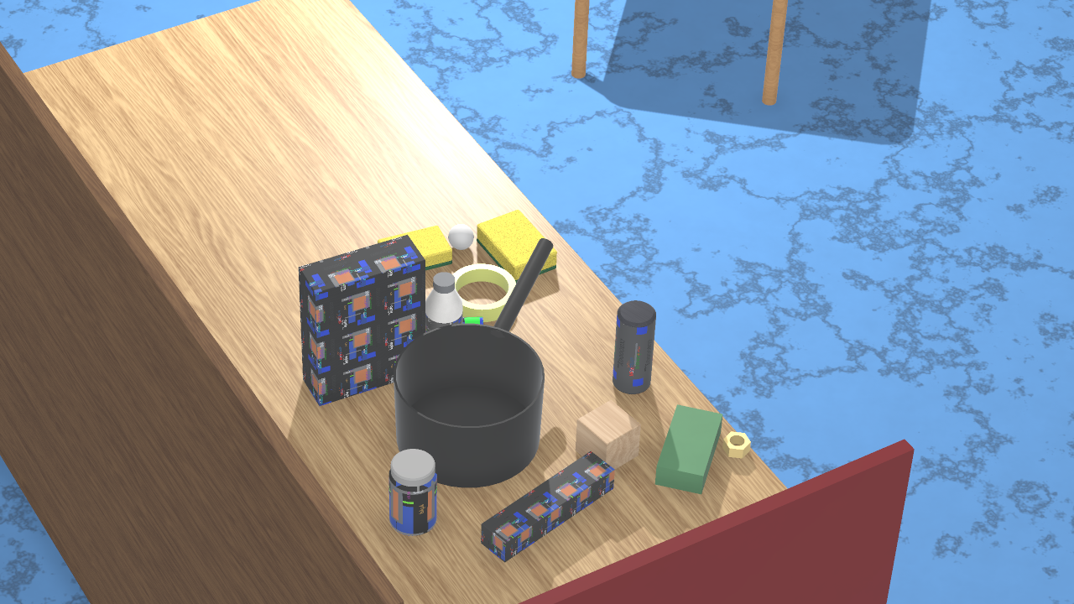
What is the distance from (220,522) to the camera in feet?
10.825

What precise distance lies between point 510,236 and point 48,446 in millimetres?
810

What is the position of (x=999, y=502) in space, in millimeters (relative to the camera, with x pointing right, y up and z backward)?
(768, -333, -4347)

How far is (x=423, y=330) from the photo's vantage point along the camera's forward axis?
11.718 ft

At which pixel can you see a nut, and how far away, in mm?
[737,440], 3539 mm

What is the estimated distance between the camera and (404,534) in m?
3.394

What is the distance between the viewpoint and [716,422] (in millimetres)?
3524

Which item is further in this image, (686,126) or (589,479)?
(686,126)

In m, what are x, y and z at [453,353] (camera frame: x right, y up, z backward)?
(-0.114, -0.070, -3.564)

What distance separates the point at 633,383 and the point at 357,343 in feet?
1.257

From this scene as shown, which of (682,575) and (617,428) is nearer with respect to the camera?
(682,575)

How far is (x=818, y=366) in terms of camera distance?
4579 millimetres

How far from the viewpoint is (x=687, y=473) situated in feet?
11.330

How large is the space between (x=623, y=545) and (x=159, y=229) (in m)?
0.902

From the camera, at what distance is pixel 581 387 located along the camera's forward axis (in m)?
3.617

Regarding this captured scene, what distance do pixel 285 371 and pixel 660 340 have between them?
3.751ft

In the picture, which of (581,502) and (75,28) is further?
(75,28)

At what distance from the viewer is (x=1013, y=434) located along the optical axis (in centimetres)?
446.8

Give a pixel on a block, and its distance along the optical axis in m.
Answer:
(689, 449), 3.485 m
